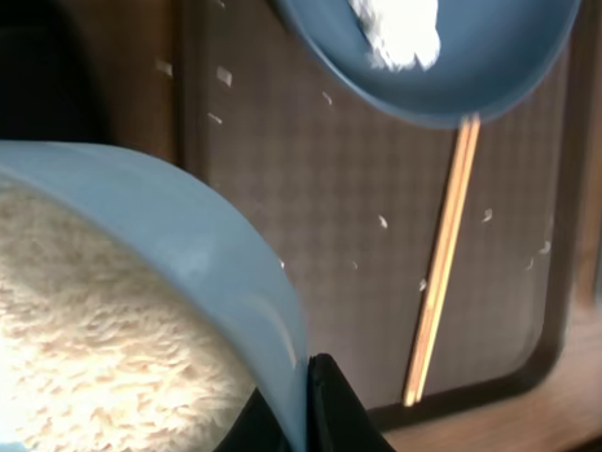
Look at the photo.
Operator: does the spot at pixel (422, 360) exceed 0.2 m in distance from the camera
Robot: yep
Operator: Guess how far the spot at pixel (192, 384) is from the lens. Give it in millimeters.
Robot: I'd estimate 105 mm.
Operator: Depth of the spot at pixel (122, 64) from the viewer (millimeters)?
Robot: I'd estimate 206 mm.
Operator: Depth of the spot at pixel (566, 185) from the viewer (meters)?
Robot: The depth is 0.336 m.
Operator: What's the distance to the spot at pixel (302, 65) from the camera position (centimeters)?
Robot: Around 24.0 cm.
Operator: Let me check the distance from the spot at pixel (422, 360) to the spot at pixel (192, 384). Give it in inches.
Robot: Roughly 9.4 in in a straight line.
